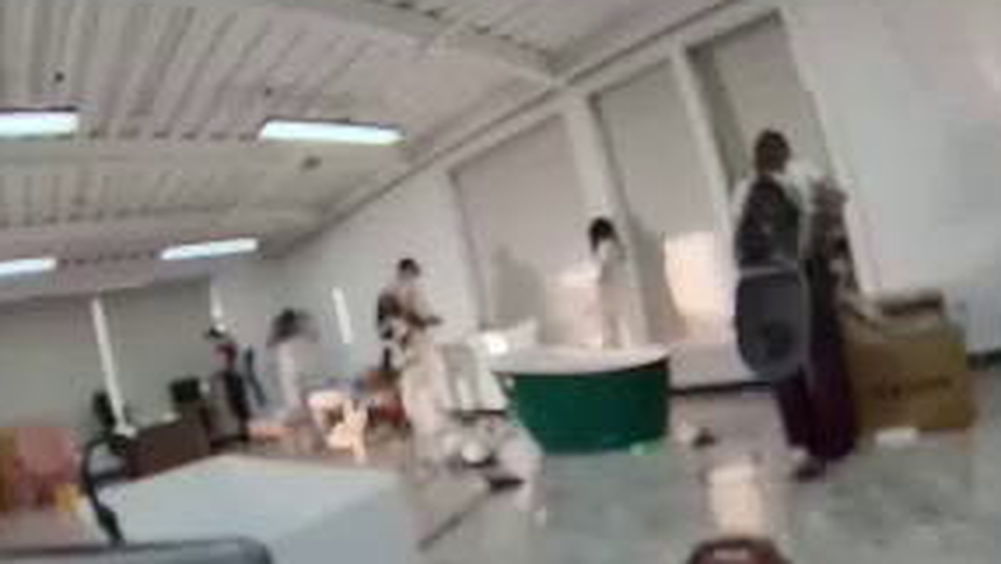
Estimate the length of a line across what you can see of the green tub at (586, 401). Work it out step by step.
True size ≈ 93.4 cm
Opposite edges: (509, 401), (666, 401)
Size in the image = 666 − 509 = 157 px
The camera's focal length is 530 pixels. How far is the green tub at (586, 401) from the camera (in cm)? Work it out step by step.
Depth = focal length × true size / size in the image = 530 × 93.4 / 157 = 315.3 cm
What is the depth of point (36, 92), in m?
2.605
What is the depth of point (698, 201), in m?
3.623
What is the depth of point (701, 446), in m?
2.635
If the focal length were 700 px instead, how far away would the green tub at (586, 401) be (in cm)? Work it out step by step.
Depth = focal length × true size / size in the image = 700 × 93.4 / 157 = 416.4 cm
